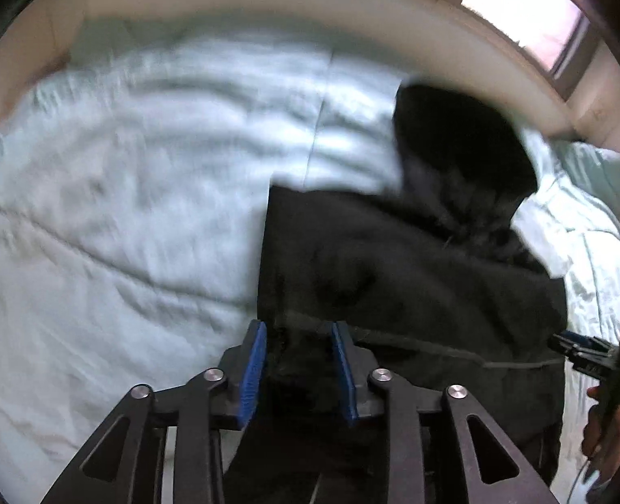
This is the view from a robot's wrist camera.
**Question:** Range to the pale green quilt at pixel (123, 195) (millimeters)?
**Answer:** 233 millimeters

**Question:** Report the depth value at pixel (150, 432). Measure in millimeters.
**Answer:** 51 millimeters

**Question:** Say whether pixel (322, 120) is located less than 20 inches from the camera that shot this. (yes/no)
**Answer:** Yes

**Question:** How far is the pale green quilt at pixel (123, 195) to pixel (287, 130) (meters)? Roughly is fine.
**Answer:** 0.23 meters

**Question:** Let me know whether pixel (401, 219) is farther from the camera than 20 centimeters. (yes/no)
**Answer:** Yes

